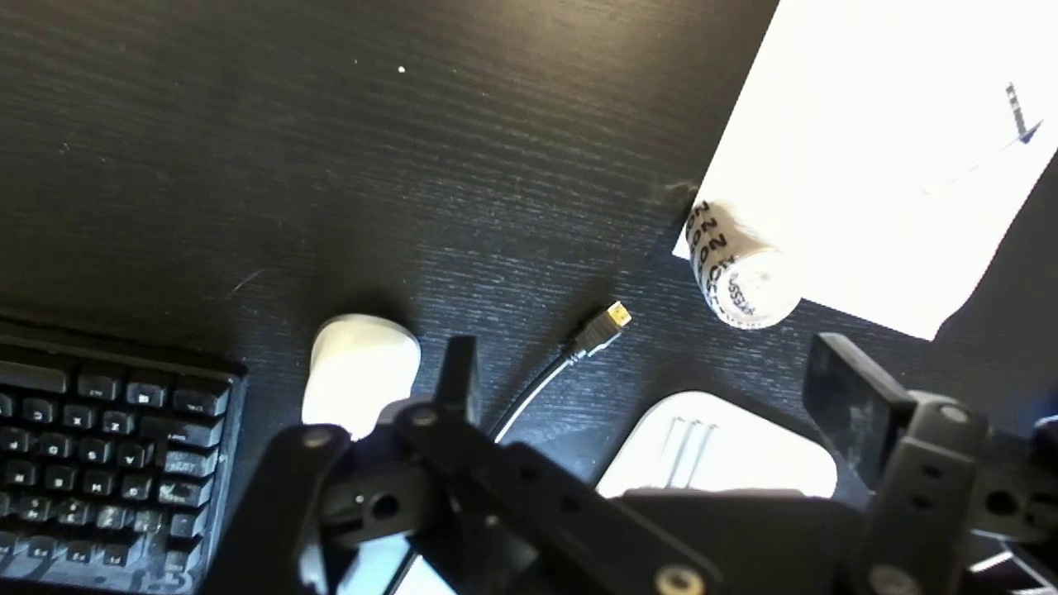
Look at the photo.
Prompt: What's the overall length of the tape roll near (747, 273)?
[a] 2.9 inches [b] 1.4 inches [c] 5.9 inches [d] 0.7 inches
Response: [a] 2.9 inches

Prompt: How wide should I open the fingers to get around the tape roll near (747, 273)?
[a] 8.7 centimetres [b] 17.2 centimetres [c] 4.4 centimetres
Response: [c] 4.4 centimetres

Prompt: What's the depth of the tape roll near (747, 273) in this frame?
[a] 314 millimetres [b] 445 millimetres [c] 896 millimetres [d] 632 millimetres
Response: [a] 314 millimetres

